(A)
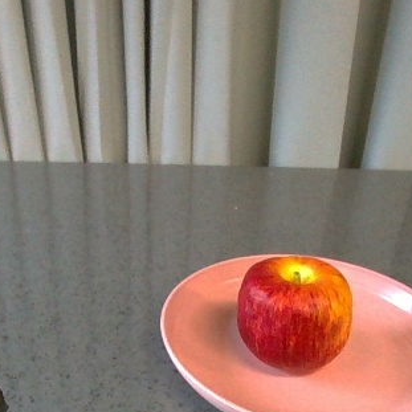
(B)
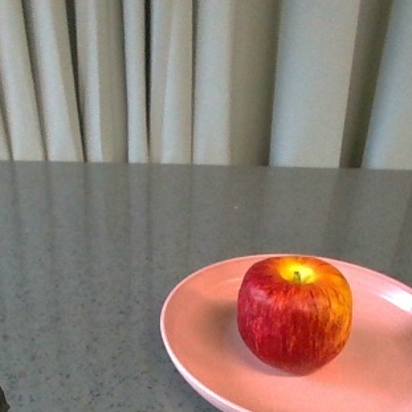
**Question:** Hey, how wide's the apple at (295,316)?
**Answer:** 6.8 centimeters.

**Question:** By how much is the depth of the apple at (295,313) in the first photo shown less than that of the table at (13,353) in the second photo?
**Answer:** 6.0 centimeters.

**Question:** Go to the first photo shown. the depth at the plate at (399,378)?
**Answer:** 33.1 centimeters.

